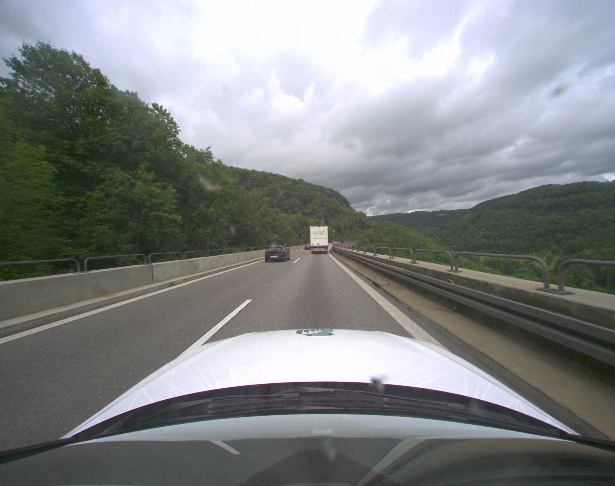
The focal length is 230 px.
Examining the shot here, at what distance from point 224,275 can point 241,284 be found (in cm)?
316

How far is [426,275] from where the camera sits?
205 inches

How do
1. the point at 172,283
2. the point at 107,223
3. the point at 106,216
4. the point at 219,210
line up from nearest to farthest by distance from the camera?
the point at 172,283 → the point at 106,216 → the point at 107,223 → the point at 219,210

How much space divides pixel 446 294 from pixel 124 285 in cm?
912

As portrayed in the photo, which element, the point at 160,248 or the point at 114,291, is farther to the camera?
the point at 160,248

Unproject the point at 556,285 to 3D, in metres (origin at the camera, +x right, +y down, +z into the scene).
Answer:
(2.85, 0.50, 2.69)

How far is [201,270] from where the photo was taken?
12173 mm

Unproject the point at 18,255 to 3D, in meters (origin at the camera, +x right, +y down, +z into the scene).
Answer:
(-12.54, 0.60, 9.82)

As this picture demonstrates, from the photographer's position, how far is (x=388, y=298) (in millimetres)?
6120

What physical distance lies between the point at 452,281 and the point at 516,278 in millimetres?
1064

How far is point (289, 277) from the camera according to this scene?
397 inches

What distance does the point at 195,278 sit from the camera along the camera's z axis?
412 inches

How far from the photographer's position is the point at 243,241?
142 feet

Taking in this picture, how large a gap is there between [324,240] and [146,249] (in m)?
20.6

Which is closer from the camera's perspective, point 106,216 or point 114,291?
point 114,291

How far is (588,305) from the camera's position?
225 centimetres

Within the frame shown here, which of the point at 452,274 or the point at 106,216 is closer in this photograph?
the point at 452,274

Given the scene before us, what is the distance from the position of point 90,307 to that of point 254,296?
386cm

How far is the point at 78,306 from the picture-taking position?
17.7 feet

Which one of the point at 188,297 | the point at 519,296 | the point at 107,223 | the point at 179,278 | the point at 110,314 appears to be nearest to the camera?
the point at 519,296

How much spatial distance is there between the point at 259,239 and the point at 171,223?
2286cm

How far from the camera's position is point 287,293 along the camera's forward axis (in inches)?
274

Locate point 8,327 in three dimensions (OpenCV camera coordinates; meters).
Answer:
(-5.40, 1.51, 4.10)
